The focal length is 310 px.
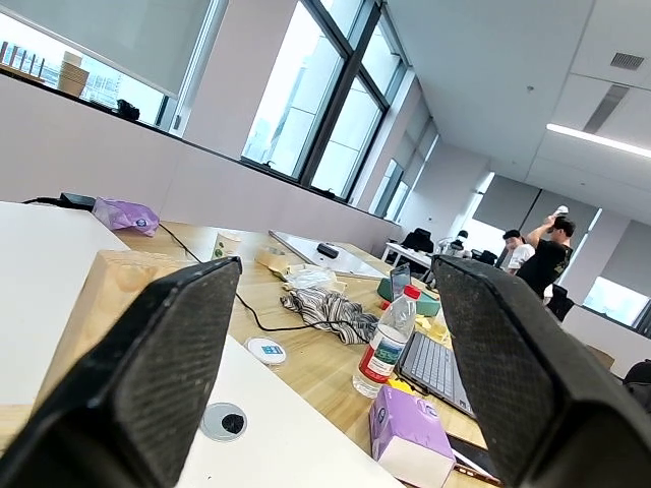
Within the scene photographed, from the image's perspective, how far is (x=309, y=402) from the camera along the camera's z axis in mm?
523

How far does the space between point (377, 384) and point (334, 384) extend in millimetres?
85

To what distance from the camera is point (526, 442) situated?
61 mm

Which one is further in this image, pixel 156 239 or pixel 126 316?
pixel 156 239

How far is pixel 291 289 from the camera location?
0.95 meters

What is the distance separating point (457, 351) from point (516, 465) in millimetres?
29

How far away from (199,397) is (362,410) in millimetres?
553

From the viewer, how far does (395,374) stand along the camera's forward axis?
72.4cm

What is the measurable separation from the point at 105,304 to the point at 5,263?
20.66 inches

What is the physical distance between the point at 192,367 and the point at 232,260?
0.04 meters

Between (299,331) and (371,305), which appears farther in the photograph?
(371,305)

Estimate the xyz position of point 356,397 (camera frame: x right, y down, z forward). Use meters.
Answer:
(0.046, 0.274, 0.590)

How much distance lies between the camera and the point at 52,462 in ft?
0.14

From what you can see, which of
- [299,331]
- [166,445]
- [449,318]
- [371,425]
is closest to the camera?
[166,445]

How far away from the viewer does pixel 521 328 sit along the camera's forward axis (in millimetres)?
61

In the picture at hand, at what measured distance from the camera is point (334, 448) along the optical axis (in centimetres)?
42.9

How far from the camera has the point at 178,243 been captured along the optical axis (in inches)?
37.30

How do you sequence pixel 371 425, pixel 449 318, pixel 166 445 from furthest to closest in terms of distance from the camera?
1. pixel 371 425
2. pixel 449 318
3. pixel 166 445

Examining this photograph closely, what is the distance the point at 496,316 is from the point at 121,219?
3.228 feet

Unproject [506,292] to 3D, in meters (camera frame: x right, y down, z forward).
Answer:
(0.038, 0.009, 0.068)

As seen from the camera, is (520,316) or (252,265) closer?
(520,316)

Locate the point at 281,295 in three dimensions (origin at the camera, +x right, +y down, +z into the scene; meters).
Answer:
(-0.150, 0.122, 0.904)

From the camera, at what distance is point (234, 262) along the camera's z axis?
9.7cm
